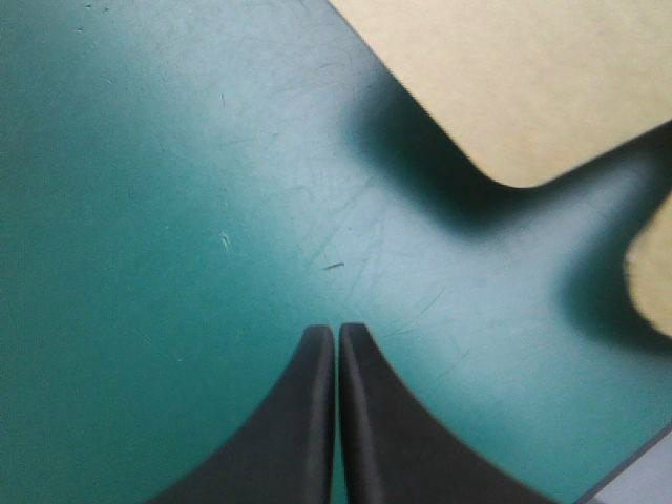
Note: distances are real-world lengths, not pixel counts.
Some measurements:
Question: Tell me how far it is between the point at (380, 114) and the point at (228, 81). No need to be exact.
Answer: Approximately 75 mm.

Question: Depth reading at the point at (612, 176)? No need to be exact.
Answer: Approximately 224 mm.

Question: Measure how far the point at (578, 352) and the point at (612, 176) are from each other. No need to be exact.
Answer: Approximately 76 mm.

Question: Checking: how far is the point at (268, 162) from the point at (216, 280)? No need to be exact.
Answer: Approximately 59 mm.

